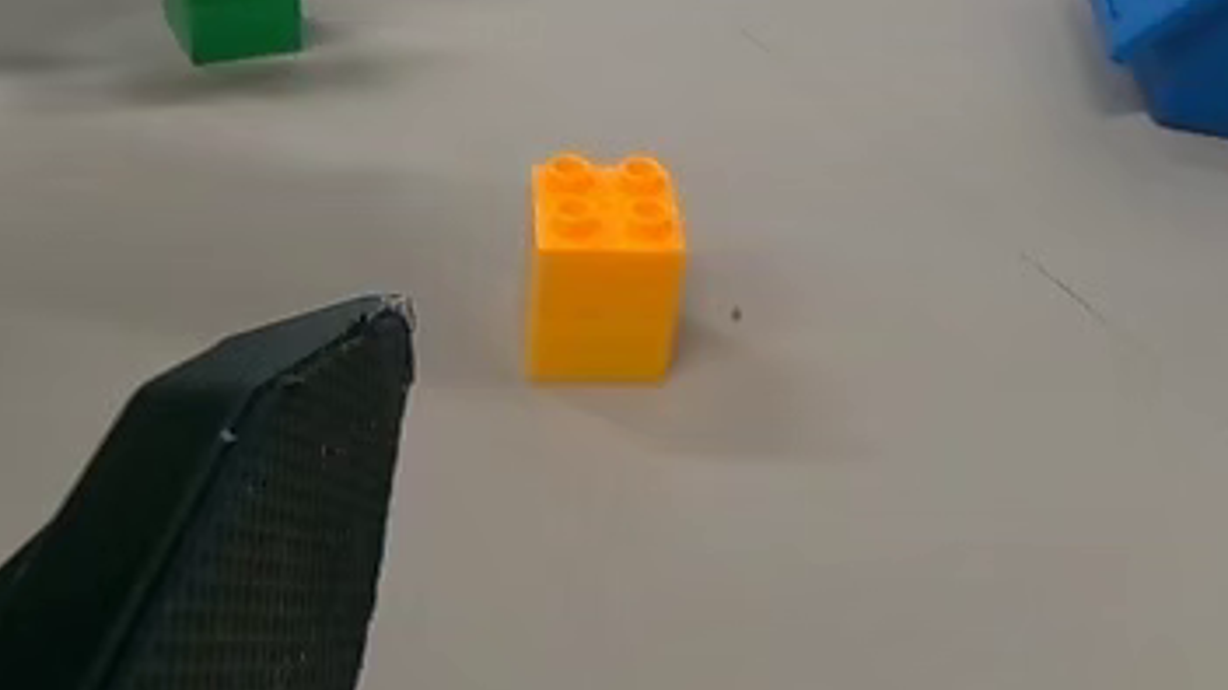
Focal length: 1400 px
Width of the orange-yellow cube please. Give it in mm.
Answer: 31 millimeters.
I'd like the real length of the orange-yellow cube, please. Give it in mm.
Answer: 47 millimeters.
